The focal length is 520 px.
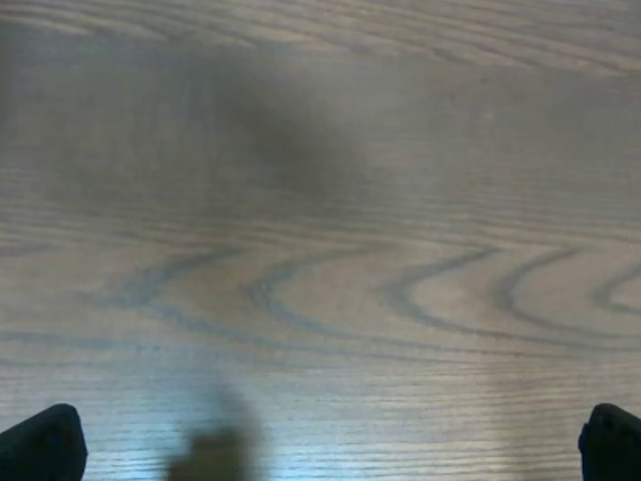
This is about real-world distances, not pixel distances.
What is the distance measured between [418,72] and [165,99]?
225mm

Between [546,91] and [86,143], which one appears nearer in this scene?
[86,143]

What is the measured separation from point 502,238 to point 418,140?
0.11 meters

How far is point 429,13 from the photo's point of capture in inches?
19.31

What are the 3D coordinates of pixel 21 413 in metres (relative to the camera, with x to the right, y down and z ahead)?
(-0.208, 0.120, 0.355)

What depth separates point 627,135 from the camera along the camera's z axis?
502mm

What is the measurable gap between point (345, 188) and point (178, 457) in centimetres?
24.5

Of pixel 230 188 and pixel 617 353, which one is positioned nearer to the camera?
pixel 230 188

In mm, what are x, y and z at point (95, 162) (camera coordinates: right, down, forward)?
(-174, -60, 403)

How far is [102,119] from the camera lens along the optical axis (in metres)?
0.41

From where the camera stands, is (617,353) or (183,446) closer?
(183,446)

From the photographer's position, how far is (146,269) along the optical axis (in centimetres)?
39.2

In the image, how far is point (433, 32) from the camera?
0.49 metres

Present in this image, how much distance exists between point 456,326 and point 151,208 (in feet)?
0.86

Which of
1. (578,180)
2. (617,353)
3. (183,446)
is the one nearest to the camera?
(183,446)

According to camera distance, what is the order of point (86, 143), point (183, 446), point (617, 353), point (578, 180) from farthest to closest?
point (578, 180) > point (617, 353) > point (86, 143) > point (183, 446)

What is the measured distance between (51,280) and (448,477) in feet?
1.10

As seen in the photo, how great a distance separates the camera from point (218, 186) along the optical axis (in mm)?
416

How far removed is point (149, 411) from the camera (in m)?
0.37

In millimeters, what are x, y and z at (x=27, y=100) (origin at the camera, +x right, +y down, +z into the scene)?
(-228, -109, 403)

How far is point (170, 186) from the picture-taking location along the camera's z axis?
0.41 meters

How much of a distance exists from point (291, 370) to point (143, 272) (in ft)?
0.44

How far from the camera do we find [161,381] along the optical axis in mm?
376
